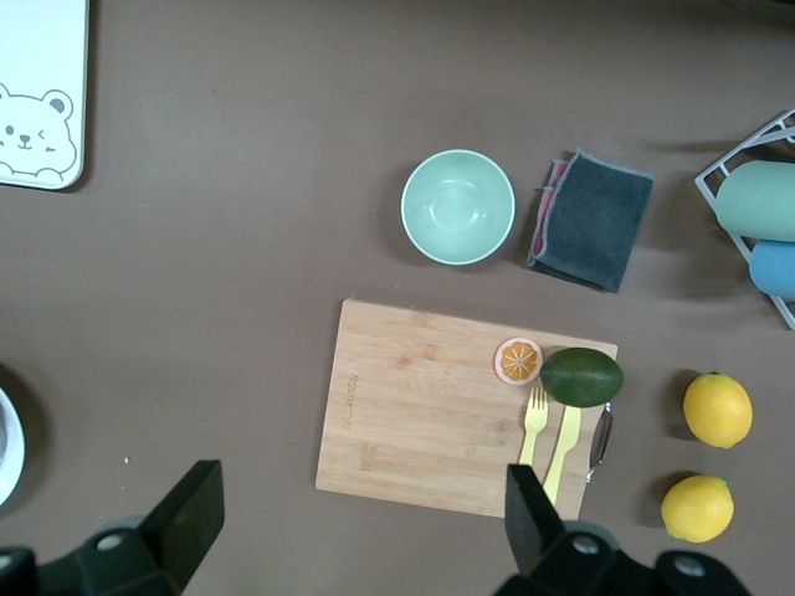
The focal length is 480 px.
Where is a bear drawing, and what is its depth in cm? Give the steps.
Location: (37, 148)
Edges: (38, 98), (38, 178)
Size in pixels = 178 - 98 = 80 px
Physical size ≈ 8.9 cm
Depth = focal length * physical size / size in pixels = 480 * 8.9 / 80 = 53.4 cm
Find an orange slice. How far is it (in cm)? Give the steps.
Location: (517, 359)
Edges: (495, 361), (542, 361)
Size in pixels = 542 - 495 = 47 px
Physical size ≈ 5.5 cm
Depth = focal length * physical size / size in pixels = 480 * 5.5 / 47 = 56.2 cm
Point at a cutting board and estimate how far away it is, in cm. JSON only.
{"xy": [424, 428], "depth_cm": 57.9}
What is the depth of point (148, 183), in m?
0.559
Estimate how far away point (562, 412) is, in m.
0.573
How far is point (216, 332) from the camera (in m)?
0.580
